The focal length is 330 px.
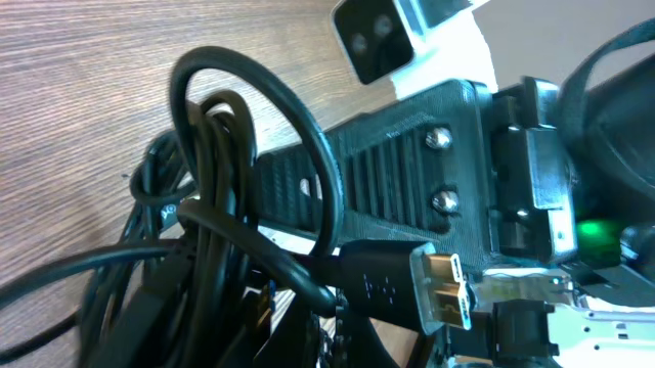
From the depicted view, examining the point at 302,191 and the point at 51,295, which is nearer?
the point at 302,191

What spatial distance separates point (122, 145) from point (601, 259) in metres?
0.26

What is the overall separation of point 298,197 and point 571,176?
8.8 cm

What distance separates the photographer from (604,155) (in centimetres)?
10.1

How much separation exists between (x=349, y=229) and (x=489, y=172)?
0.160 feet

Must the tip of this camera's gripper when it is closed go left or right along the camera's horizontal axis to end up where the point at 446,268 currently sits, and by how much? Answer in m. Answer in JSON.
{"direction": "right", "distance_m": 0.029}

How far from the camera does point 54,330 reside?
18.0 cm

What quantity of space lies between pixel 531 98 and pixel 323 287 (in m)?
0.09

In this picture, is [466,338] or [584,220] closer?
[584,220]

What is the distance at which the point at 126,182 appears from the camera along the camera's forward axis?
0.22m

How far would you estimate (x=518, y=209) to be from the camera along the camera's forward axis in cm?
10.5

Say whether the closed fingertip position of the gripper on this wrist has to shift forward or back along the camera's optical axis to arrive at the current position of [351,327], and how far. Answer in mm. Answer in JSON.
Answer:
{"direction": "back", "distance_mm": 28}

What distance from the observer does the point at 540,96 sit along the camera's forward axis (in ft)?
0.34

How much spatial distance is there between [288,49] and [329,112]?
8.5cm

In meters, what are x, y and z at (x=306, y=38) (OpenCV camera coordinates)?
(-0.026, -0.174, 0.392)

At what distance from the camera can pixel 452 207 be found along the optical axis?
0.11 meters

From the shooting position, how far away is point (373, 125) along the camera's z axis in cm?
10.6

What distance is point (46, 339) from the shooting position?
0.18 m

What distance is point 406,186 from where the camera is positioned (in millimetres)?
108

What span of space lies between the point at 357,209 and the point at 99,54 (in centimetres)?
22.1

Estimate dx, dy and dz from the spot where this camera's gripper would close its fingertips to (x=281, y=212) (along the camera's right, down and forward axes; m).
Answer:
(-0.013, -0.026, 0.005)

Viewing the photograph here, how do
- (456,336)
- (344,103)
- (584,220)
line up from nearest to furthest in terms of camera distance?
(584,220), (344,103), (456,336)

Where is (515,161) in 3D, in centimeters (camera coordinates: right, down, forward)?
(5.9, -0.8, 10.4)

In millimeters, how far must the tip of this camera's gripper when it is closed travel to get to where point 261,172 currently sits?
43

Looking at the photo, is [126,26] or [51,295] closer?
[51,295]

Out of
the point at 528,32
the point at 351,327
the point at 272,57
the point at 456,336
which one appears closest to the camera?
the point at 351,327

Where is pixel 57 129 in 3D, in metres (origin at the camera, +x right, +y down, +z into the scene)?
(-0.162, -0.033, 0.197)
